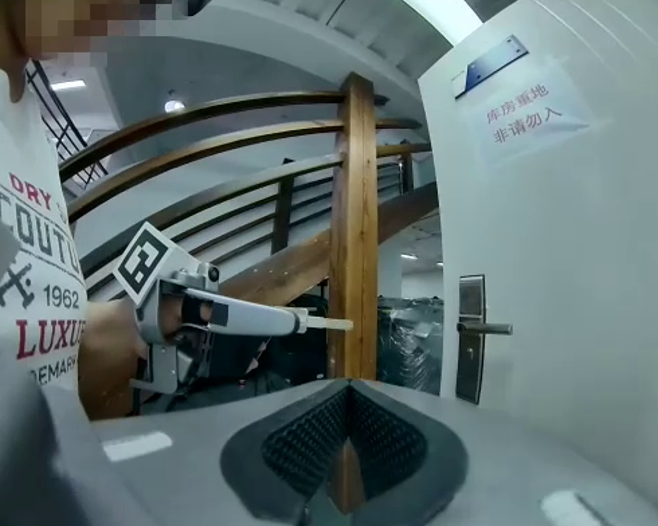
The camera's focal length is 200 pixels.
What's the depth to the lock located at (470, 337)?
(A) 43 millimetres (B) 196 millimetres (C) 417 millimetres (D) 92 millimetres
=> (C)
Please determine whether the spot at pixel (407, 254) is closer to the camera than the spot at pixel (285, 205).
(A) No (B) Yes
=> (A)
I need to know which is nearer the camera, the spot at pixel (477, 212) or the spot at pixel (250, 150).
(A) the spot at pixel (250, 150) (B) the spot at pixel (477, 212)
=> (B)
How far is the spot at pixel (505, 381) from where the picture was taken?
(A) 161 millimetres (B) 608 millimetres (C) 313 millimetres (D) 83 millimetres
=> (C)
